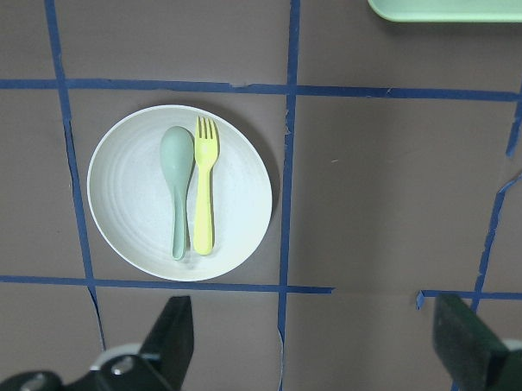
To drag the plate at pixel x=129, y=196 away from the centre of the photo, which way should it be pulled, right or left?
Left
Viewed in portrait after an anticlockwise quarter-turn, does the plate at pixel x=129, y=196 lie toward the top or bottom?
Bottom
